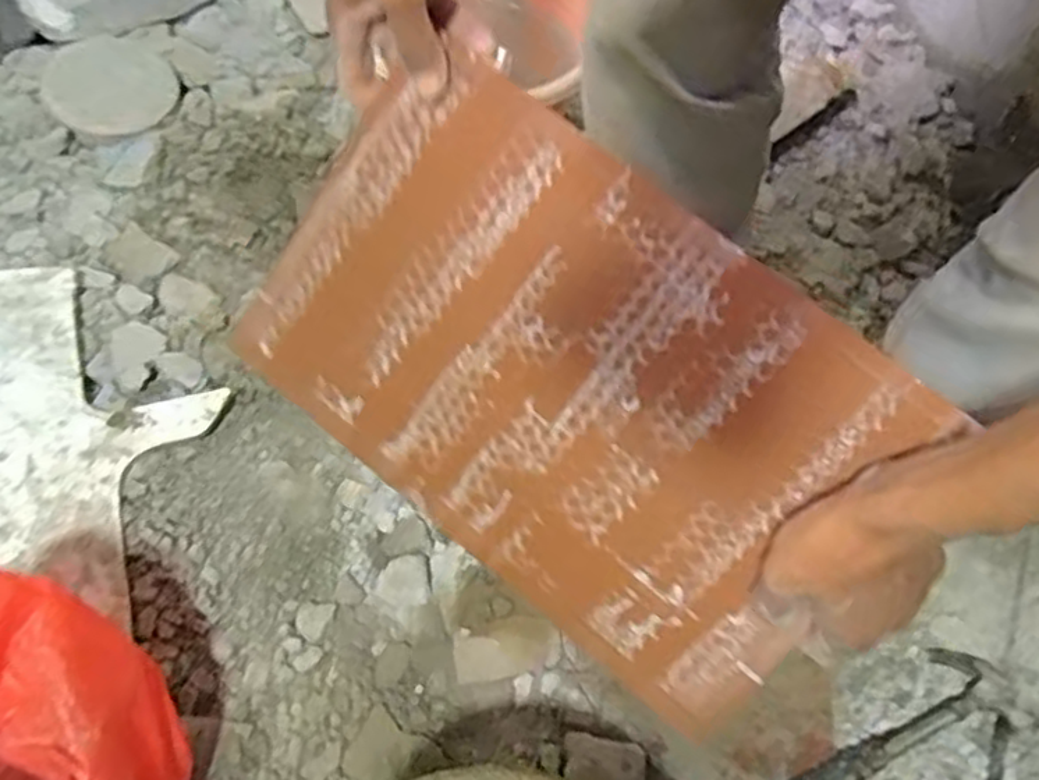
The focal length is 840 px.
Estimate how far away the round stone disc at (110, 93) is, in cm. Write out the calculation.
Edge pixels: (40, 88), (180, 88)
Actual span ≈ 17.2 cm
Span in the image = 180 - 40 = 140 px
Depth = focal length · actual span / span in the image = 840 · 17.2 / 140 = 103.2 cm
